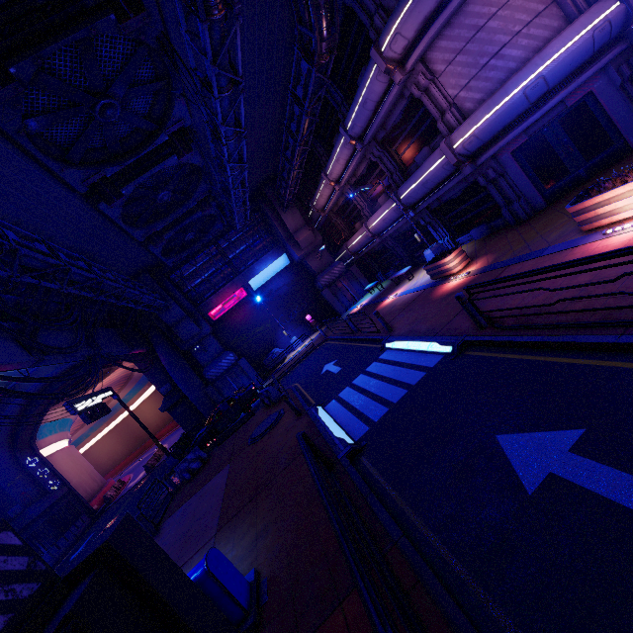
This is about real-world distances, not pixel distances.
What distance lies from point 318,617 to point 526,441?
373 centimetres

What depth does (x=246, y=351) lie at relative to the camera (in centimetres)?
3030

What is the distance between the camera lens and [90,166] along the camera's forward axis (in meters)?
11.0

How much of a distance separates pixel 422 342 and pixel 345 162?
1453 cm

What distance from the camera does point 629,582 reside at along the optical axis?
2.68 meters

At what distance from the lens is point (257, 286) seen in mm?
30688

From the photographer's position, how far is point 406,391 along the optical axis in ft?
27.3

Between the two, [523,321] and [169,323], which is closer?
[523,321]

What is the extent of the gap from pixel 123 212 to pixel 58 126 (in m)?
5.50

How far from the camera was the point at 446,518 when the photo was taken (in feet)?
14.4

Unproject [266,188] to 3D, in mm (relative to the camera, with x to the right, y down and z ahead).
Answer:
(-4128, -10585, 26156)

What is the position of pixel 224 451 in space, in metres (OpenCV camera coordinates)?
(-4.64, 6.77, 15.87)

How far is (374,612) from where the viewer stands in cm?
235

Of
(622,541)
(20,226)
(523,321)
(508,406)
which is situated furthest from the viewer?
(20,226)

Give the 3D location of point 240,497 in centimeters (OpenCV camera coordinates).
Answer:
(-227, 542, 950)

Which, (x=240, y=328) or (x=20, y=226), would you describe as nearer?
(x=20, y=226)

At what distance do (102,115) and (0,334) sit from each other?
9.13 m

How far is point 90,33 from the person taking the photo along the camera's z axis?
24.8ft

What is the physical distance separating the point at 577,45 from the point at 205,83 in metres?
12.0

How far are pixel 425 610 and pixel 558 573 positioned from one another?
1.39m

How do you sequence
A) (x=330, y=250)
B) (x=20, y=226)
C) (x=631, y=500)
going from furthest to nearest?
1. (x=330, y=250)
2. (x=20, y=226)
3. (x=631, y=500)

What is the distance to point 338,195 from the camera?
24.2 meters
